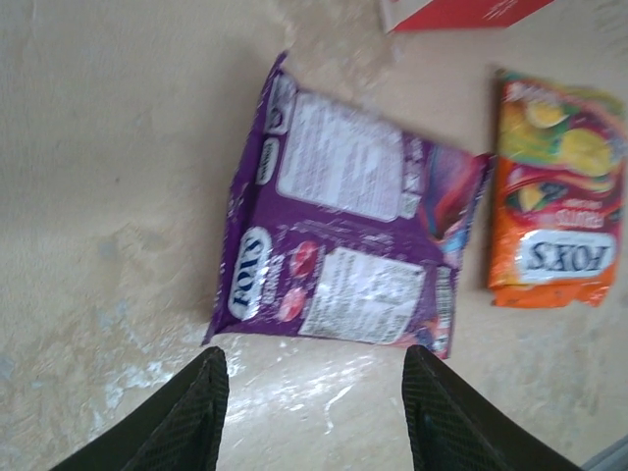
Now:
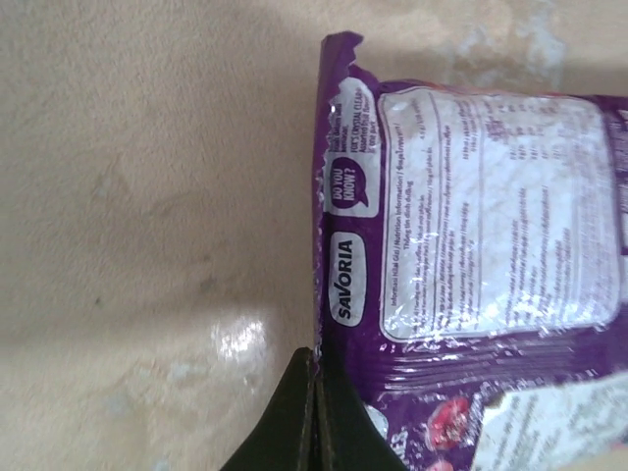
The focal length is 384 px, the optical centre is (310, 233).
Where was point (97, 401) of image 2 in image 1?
[95, 245]
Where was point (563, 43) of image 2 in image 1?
[379, 112]
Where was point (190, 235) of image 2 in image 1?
[177, 157]
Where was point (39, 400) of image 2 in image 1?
[62, 234]
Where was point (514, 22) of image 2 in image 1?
[354, 96]
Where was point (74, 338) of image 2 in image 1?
[96, 199]
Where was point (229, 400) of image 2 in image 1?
[175, 269]
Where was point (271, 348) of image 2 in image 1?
[208, 239]
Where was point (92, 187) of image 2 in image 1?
[134, 119]
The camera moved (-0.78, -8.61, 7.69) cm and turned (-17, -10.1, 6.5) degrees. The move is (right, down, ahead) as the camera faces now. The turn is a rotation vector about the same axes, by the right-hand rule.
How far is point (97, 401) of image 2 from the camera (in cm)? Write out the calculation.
In image 1: (95, 245)
Lens distortion: small
Without the rotation = (95, 245) rotated by (17, 10.1, -6.5) degrees = (169, 152)
Parallax in y = 152 - 401 = -249 px
Pixels from centre = 152 - 233 = -81 px
Depth = (focal length · move down - pixels from centre · move ahead) / parallax = (384 · (-8.61) - (-81) · 7.69) / (-249) = (-3306.24 - (-622.89)) / (-249) = -2683.35 / (-249) = 10.8 cm
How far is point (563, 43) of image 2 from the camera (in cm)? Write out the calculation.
In image 1: (379, 112)
Lens distortion: small
Without the rotation = (379, 112) rotated by (17, 10.1, -6.5) degrees = (445, -55)
Parallax in x = 445 - 563 = -118 px
Pixels from centre = 445 - 310 = 135 px
Depth = (focal length · move right - pixels from centre · move ahead) / parallax = (384 · (-0.78) - 135 · 7.69) / (-118) = (-299.52 - 1038.15) / (-118) = -1337.67 / (-118) = 11.3 cm
